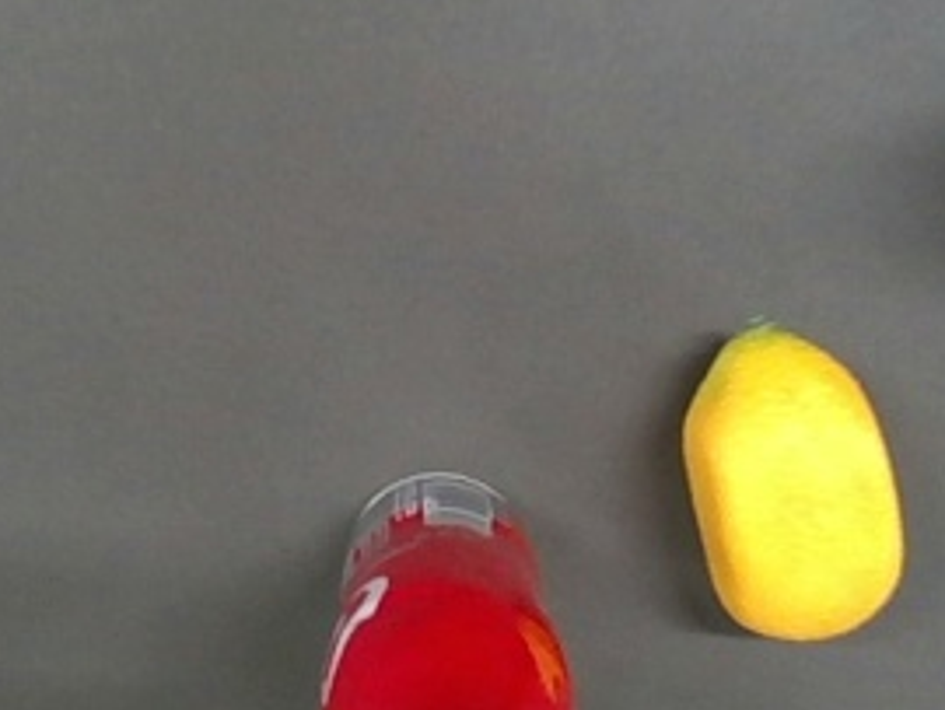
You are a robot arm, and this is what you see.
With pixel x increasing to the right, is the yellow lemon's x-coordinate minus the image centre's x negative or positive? positive
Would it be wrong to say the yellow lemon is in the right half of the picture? no
